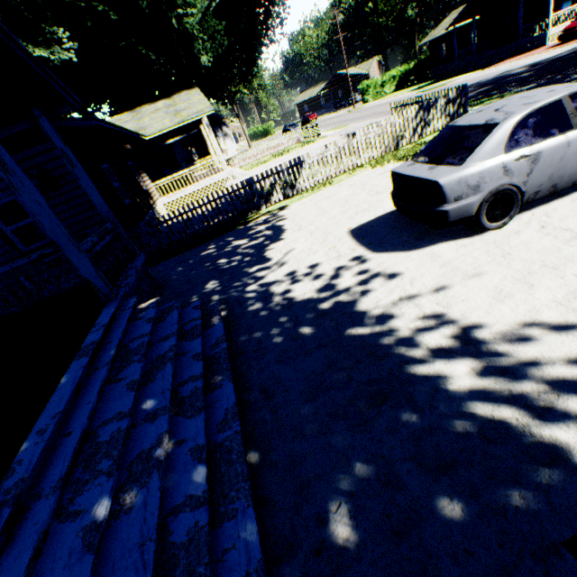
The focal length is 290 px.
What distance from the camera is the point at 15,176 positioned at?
13.4ft

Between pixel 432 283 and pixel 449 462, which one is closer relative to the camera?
pixel 449 462

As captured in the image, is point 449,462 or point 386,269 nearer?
point 449,462

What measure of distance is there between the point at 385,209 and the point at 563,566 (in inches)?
257

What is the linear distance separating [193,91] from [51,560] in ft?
81.8

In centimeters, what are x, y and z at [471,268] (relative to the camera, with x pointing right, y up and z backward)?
(264, 29, -418)

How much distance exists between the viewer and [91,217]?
972 cm

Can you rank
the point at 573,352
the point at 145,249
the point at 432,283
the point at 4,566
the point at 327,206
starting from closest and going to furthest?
the point at 4,566, the point at 573,352, the point at 432,283, the point at 327,206, the point at 145,249

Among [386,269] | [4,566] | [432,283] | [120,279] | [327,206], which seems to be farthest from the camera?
[327,206]

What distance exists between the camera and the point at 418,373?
305 cm

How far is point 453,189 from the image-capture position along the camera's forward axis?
172 inches

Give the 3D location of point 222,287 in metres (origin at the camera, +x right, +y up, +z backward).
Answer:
(-1.52, 0.03, -6.64)

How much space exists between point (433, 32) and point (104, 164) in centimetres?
5075

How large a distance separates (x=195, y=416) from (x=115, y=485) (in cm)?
85

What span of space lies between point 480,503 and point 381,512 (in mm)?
687

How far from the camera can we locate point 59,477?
2.27 m

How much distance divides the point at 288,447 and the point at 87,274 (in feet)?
14.3

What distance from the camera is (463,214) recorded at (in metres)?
4.55

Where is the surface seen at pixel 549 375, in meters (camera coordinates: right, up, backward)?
(2.34, -0.78, -2.59)

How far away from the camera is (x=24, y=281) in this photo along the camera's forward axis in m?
6.92

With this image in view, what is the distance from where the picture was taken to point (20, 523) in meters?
2.04

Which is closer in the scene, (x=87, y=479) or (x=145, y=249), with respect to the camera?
(x=87, y=479)

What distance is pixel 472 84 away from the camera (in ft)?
68.6
